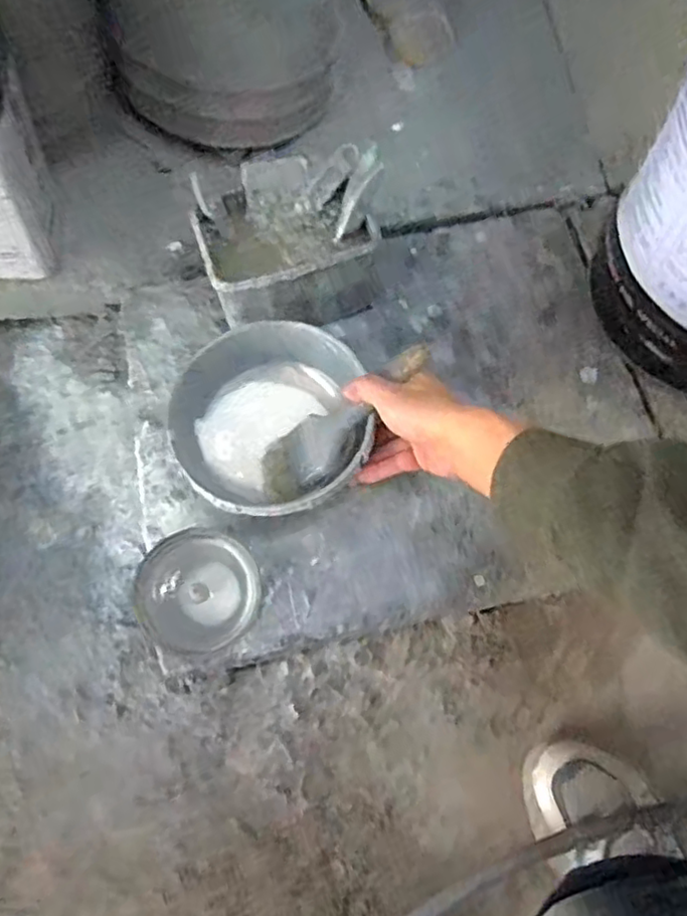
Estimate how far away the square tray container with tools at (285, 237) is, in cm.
62.9
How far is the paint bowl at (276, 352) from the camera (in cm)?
57.5
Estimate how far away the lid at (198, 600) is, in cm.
56.3
